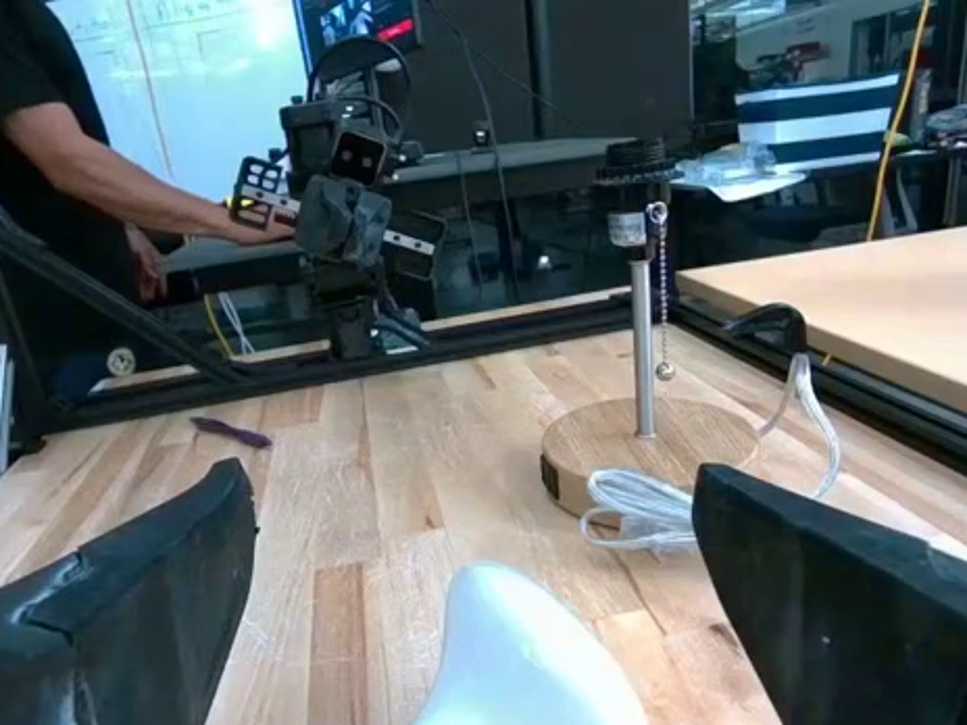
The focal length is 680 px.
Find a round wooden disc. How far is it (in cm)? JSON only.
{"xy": [703, 434], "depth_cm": 44.9}
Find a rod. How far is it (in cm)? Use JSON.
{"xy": [642, 332], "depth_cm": 42.5}
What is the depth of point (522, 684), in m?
0.220
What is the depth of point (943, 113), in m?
2.617
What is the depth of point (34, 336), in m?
0.734
